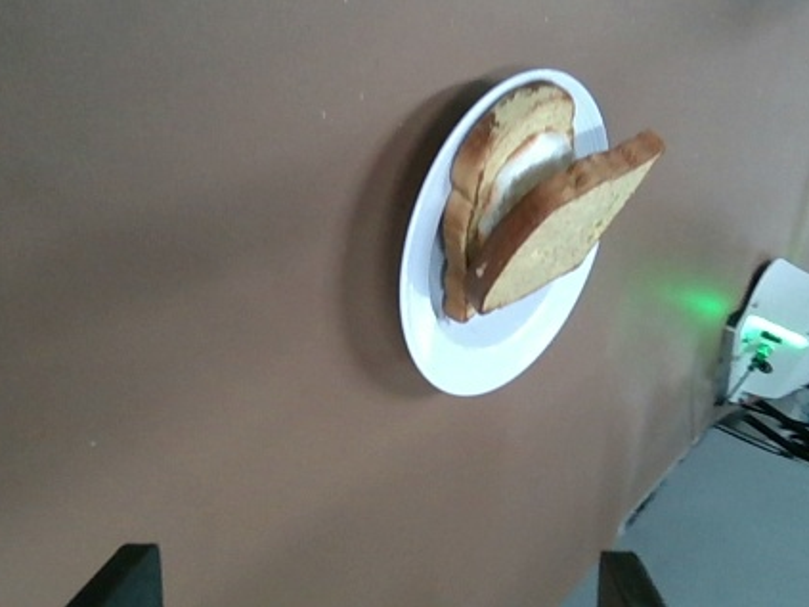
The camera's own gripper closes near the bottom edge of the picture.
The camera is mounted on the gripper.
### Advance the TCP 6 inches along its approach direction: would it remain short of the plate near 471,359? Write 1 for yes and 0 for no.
1

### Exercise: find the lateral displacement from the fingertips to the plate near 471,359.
1.5 inches to the right.

